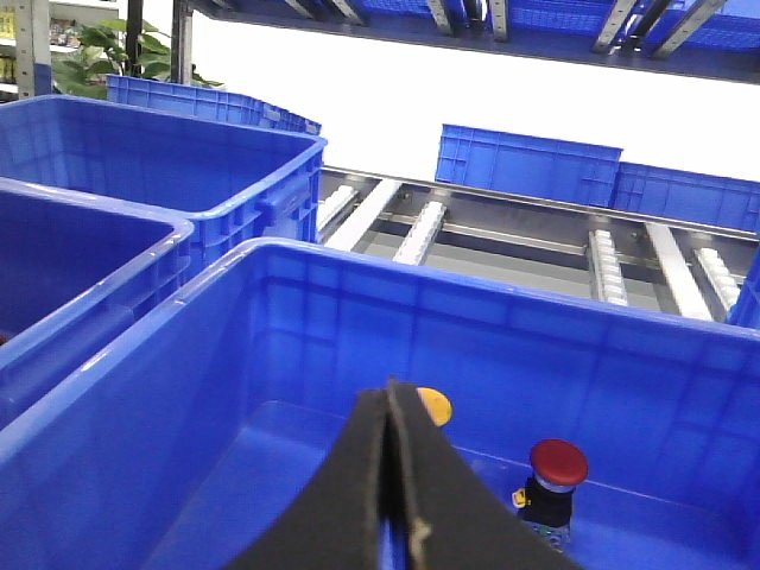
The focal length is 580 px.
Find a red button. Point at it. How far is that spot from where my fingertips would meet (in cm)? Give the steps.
Where the fingertips would meet: at (388, 430), depth: about 11.7 cm
Red button: at (558, 460), depth: about 38.5 cm
Forward = object depth - fingertip depth = 38.5 - 11.7 = 26.8 cm
Right of the fingertips: about 11.4 cm
Down from the fingertips: about 9.2 cm
Total distance = sqrt(forward^2 + right^2 + down^2) = sqrt(26.8^2 + 11.4^2 + 9.2^2) = 30.5 cm
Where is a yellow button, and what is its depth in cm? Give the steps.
Location: (444, 410)
Edge pixels: (429, 388), (446, 422)
Size in the image = sqrt((446 - 429)^2 + (422 - 388)^2) = 38 px
Physical size: about 2.8 cm
Depth = focal length * physical size / size in the image = 580 * 2.8 / 38 = 42.7 cm
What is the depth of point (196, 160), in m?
0.796
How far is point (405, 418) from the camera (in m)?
0.097
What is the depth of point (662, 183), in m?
1.284
